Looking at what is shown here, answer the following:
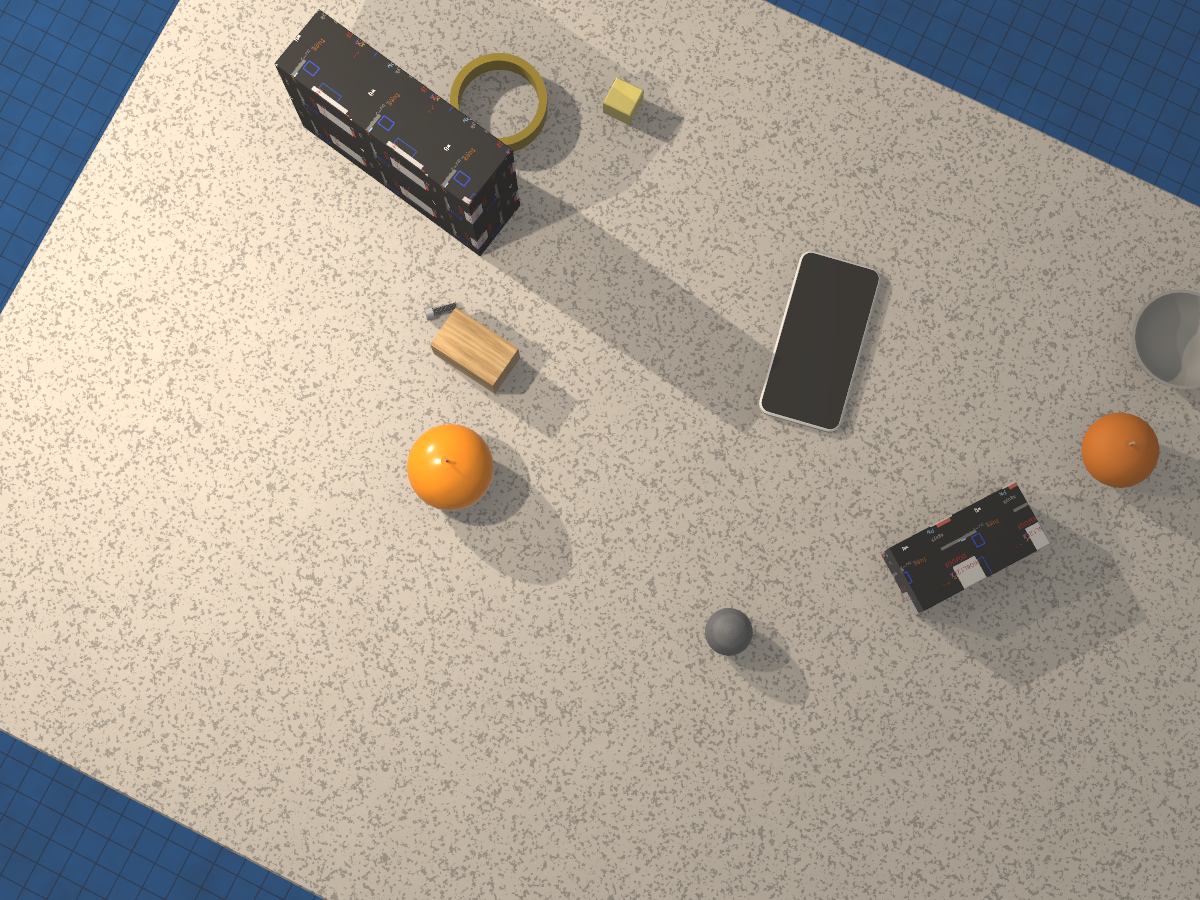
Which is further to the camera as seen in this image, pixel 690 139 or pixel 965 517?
pixel 690 139

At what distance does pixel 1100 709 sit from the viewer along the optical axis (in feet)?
5.437

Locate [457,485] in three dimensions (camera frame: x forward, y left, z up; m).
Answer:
(1.621, 0.126, -0.031)

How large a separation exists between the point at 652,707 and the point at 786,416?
293 millimetres

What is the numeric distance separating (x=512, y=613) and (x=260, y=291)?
383 millimetres

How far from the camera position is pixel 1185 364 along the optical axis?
67.12 inches

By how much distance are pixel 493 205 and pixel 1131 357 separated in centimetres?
60.8

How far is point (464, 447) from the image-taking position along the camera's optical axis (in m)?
1.625

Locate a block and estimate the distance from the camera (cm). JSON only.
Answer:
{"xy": [475, 350], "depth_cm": 166.7}

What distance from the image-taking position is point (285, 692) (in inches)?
65.24

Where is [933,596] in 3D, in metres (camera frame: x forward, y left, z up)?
(1.622, -0.294, -0.129)

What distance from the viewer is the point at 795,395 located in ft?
5.560

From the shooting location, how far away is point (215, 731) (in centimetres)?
165.1

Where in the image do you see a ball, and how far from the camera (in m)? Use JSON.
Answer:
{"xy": [728, 631], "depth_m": 1.625}

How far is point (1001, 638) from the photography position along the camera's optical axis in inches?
65.64

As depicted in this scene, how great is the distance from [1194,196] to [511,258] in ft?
4.368

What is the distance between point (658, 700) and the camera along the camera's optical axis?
1657 millimetres

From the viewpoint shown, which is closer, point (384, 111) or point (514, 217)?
point (384, 111)
